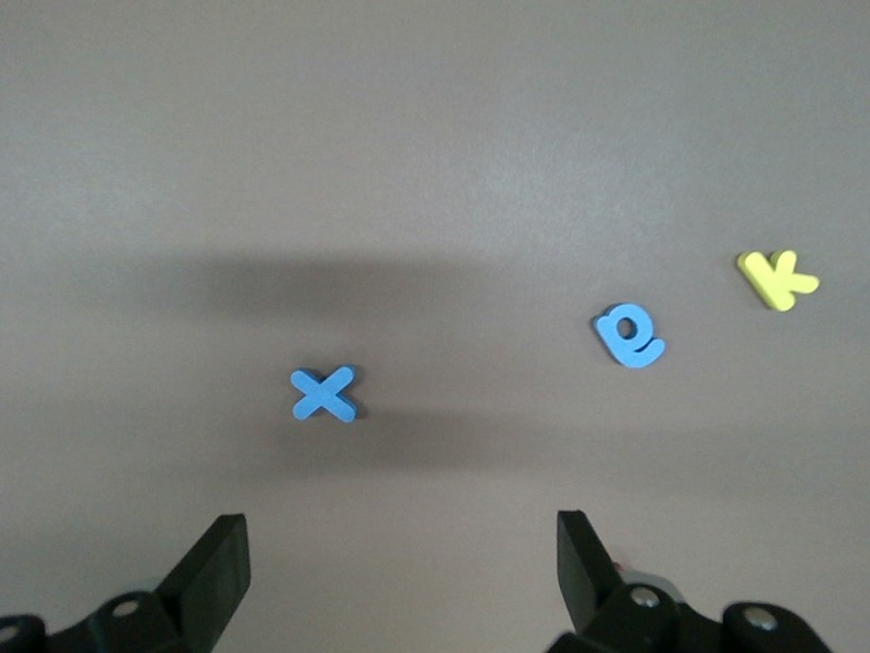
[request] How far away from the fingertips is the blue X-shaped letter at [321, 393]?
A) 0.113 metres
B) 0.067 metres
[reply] A)
